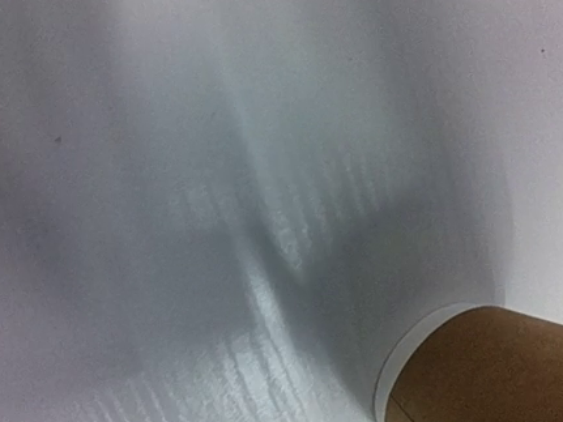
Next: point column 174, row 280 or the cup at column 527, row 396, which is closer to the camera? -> the cup at column 527, row 396
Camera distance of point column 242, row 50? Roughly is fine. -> 107 mm
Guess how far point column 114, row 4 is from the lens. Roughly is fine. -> 95 mm
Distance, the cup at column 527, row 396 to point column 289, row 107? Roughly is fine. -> 92 mm
